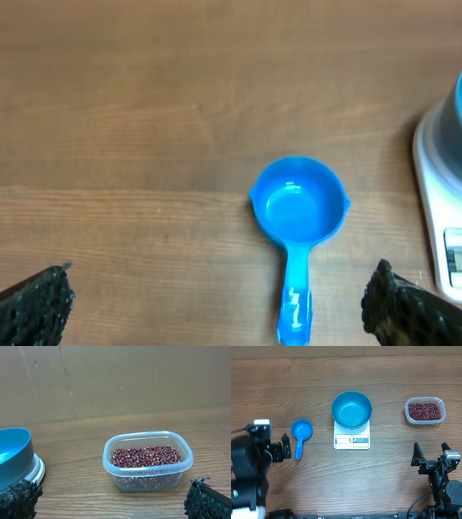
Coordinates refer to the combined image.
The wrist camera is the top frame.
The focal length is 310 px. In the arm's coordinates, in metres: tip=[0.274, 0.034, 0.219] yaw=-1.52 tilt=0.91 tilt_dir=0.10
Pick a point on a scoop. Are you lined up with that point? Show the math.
Scoop: pixel (299, 206)
Where the gripper would land if lowered straight down: (235, 312)
Offset right in the picture ≈ 0.069 m
Offset up in the picture ≈ 0.106 m
Picture right, in the arm's axes = (cos(yaw), sin(yaw)) = (cos(-1.52), sin(-1.52)) = (0.051, -0.999)
Picture up, in the arm's axes = (-sin(yaw), cos(yaw)) = (0.999, 0.051)
Move = offset right × picture right + offset up × picture up = 0.069 × (0.051, -0.999) + 0.106 × (0.999, 0.051) = (0.109, -0.064) m
Goal = tip + move = (0.274, 0.034) + (0.109, -0.064) = (0.383, -0.030) m
Length of the move = √(0.109² + (-0.064)²) = 0.126 m
Lined up (within 0.02 m)? 0.126 ≥ 0.02, so no
